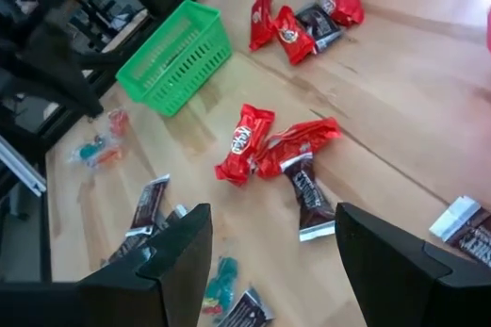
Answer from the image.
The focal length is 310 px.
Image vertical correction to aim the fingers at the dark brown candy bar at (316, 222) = down
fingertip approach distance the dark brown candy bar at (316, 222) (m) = 0.10
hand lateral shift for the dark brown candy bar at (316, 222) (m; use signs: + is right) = +0.04
